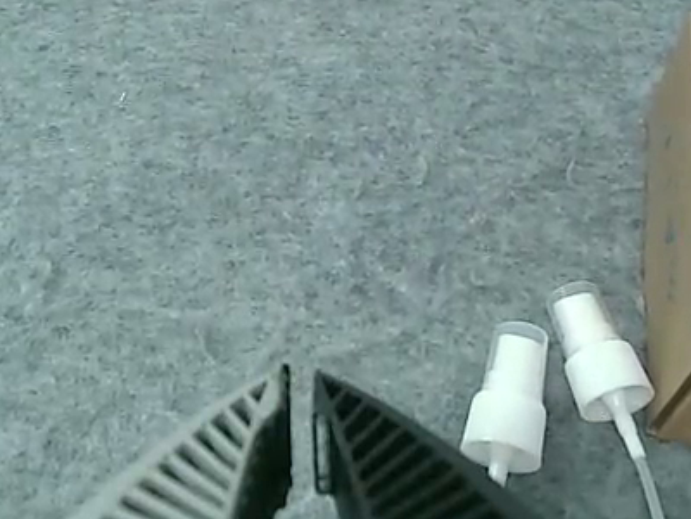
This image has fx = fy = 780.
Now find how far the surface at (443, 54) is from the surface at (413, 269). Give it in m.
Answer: My estimate is 0.139 meters.
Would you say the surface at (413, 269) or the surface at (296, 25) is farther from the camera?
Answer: The surface at (296, 25) is further away.
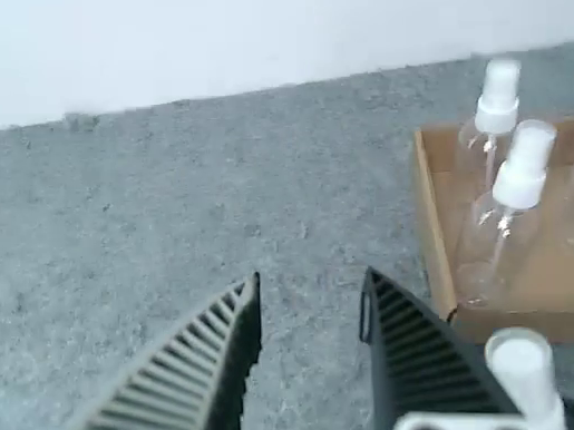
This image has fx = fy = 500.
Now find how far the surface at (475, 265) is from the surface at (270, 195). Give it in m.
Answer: My estimate is 0.164 meters.
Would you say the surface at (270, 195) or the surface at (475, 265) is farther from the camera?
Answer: The surface at (270, 195) is further away.
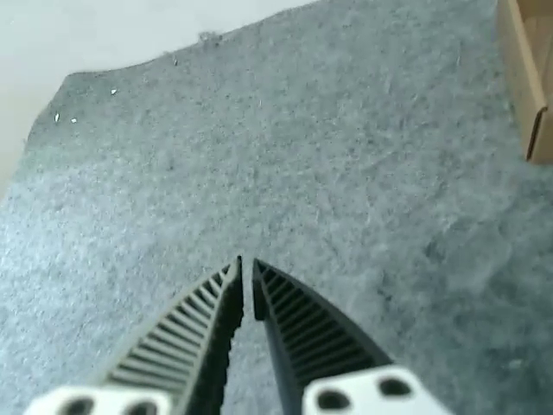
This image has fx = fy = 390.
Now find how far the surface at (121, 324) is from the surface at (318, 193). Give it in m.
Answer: My estimate is 0.182 meters.
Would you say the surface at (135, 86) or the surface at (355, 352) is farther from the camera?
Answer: The surface at (135, 86) is further away.
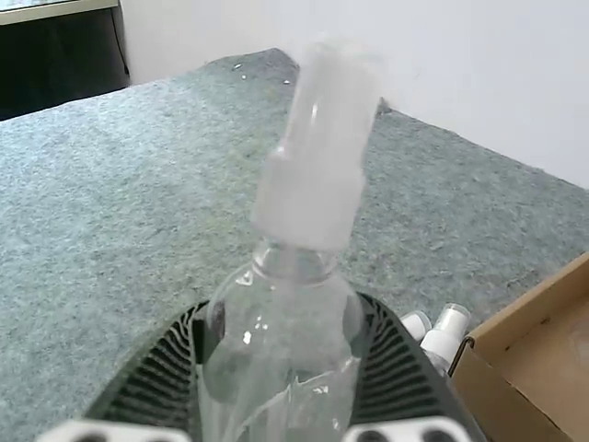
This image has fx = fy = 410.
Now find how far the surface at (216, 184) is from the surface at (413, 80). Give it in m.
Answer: My estimate is 0.292 meters.
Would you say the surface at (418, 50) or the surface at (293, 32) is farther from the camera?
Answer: The surface at (293, 32) is further away.
